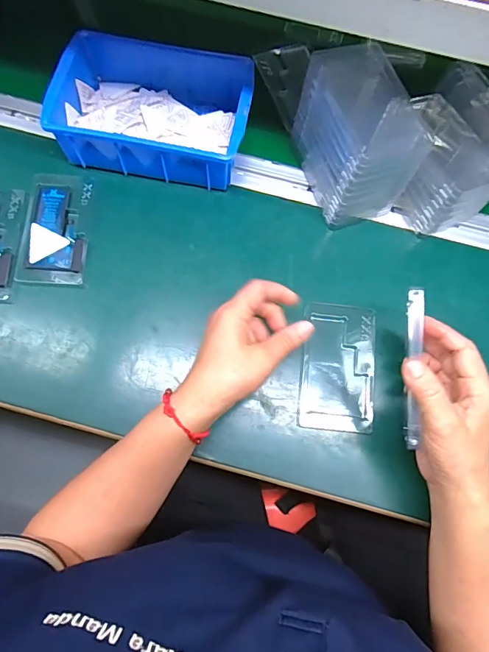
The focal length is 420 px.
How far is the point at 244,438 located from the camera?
41.2cm

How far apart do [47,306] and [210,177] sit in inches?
8.60

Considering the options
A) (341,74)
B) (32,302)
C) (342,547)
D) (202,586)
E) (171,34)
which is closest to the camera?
(202,586)

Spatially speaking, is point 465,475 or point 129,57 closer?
point 465,475

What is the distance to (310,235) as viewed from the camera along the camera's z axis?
18.15 inches

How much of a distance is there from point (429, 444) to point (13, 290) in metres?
0.420

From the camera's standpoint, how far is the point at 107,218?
456 mm

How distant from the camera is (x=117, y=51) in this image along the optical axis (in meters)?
0.468

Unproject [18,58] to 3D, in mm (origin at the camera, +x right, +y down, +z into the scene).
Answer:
(-416, -493, 772)

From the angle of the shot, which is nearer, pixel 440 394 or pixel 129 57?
pixel 440 394

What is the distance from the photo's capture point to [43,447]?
1.175m

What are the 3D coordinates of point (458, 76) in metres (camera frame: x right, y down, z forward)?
(0.222, -0.260, 0.436)

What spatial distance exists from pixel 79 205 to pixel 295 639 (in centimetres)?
43.1

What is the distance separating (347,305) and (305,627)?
0.942 ft

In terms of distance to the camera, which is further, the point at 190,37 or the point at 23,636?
the point at 190,37

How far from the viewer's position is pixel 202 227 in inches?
18.25

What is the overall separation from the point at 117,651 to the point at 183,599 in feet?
0.144

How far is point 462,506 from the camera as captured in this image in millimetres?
324

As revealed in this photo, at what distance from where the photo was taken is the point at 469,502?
32.1 centimetres

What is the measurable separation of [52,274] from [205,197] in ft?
0.607

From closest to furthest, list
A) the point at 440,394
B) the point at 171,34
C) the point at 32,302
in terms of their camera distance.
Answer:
the point at 440,394
the point at 32,302
the point at 171,34

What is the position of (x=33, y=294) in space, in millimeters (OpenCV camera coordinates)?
(-222, -33, 441)

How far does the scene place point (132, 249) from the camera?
450 mm
